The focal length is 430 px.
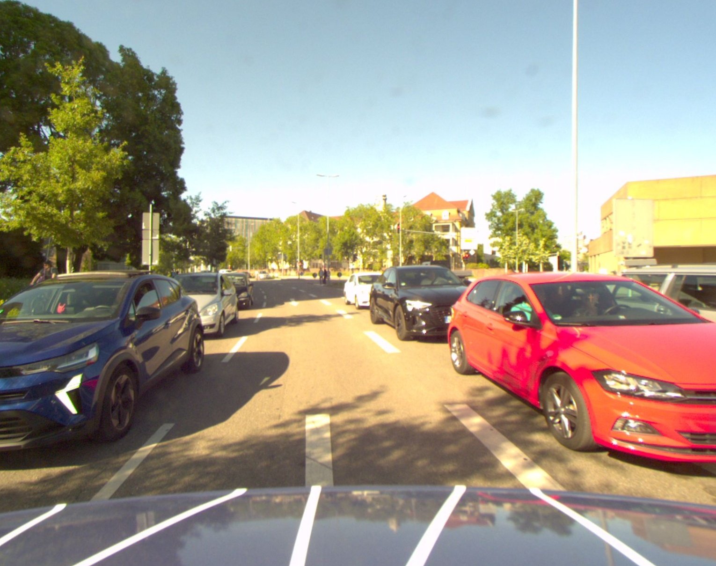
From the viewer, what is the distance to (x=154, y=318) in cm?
511

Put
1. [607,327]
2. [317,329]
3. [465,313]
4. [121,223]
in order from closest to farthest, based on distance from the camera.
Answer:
[607,327], [465,313], [317,329], [121,223]

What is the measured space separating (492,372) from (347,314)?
1080cm

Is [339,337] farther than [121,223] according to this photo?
No

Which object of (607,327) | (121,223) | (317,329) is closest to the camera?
(607,327)

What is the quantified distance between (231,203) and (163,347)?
28.7 metres

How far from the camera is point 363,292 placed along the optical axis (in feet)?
53.5

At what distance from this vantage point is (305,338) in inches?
413

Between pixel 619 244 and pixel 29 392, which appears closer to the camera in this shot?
pixel 29 392

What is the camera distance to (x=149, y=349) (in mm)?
4632

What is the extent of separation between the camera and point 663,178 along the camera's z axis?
31730 mm

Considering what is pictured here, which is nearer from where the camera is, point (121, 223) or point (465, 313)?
point (465, 313)

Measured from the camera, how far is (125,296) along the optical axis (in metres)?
4.65

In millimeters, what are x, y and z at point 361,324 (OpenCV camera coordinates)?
(-10, 1252, 12861)

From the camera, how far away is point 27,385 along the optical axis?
299 cm

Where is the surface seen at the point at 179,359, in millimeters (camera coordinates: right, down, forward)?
(-2498, 1056, 5672)

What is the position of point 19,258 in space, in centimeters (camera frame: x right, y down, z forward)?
(-2848, -198, 3280)

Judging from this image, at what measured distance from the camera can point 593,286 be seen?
5.50m

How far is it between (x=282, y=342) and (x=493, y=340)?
6185 mm

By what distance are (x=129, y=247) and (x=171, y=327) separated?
31.5 m

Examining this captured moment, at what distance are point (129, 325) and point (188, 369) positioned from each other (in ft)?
5.83

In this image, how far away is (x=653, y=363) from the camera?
354 cm

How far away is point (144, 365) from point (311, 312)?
1260cm
